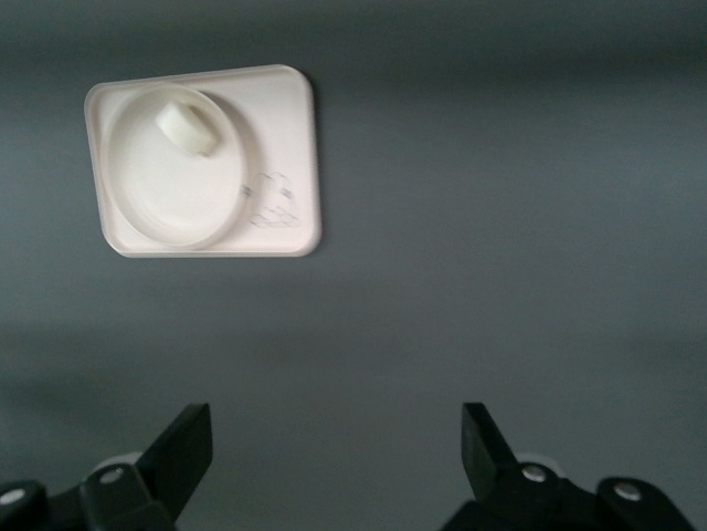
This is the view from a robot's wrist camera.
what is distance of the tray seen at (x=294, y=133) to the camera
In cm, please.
50.0 centimeters
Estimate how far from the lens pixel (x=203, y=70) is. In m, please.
0.513 meters
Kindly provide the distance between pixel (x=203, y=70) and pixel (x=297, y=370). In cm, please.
39.1 centimeters
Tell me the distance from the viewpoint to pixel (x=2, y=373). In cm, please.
67.3 centimeters
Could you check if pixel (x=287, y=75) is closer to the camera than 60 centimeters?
yes
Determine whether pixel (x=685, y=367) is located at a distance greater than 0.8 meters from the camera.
no
